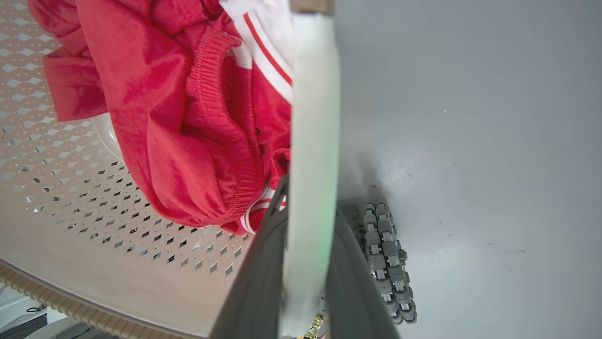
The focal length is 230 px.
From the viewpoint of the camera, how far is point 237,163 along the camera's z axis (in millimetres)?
169

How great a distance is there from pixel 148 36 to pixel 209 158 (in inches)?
3.82

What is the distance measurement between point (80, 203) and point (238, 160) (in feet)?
0.53

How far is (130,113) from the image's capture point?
177 millimetres

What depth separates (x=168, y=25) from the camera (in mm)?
168

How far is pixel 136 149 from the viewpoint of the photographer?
0.18 meters

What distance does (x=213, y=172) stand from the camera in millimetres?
153

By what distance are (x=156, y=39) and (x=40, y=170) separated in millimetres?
162

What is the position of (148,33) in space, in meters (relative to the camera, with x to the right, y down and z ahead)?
(-0.106, -0.094, 0.159)

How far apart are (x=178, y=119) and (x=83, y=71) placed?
0.349 ft

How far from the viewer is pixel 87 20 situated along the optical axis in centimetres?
15.9

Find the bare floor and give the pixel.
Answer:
(470, 141)

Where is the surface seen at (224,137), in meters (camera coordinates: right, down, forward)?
(-0.055, -0.022, 0.171)

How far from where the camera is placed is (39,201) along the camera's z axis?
0.19 m

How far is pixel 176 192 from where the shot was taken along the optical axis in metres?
0.16
